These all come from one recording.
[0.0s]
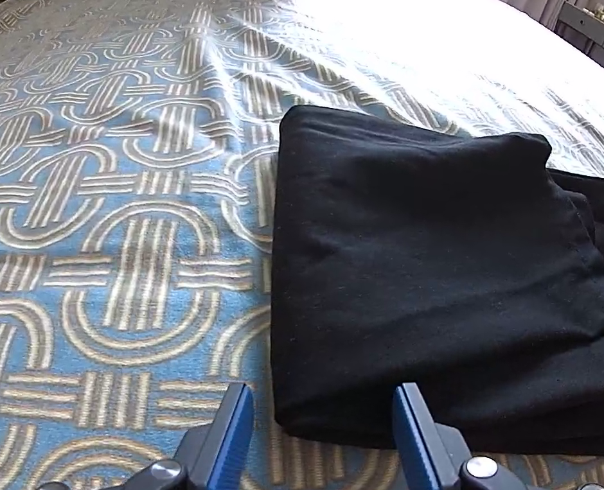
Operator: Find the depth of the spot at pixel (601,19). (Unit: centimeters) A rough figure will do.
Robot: approx. 168 cm
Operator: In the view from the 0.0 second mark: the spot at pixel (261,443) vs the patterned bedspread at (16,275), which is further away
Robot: the patterned bedspread at (16,275)
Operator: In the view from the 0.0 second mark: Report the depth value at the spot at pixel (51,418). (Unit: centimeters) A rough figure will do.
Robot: approx. 10 cm
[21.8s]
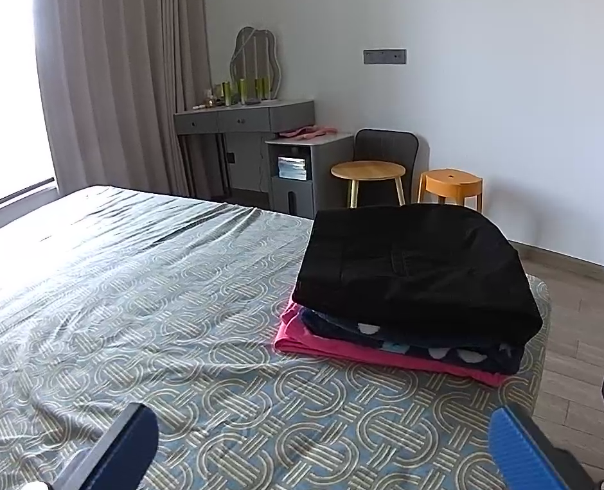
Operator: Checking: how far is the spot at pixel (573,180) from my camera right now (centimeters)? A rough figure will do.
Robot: approx. 157 cm
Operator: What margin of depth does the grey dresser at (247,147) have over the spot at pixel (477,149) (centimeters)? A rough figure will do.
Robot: approx. 95 cm
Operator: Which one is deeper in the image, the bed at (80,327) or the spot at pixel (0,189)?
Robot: the spot at pixel (0,189)
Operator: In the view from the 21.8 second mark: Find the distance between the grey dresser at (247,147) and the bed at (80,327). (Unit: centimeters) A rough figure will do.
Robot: approx. 236 cm
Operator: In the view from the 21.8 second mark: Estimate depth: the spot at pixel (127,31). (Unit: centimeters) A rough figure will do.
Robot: approx. 211 cm
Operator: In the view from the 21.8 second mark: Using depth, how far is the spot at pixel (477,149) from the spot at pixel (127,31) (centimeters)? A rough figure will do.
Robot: approx. 222 cm
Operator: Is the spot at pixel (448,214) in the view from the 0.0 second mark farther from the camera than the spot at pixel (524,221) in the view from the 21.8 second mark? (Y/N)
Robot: N
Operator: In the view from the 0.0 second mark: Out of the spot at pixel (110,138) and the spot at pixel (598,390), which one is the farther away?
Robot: the spot at pixel (110,138)
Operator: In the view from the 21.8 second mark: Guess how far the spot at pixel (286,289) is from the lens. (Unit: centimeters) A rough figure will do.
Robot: approx. 63 cm
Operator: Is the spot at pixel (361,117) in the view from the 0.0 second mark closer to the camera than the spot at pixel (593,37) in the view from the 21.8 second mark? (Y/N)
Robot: Y
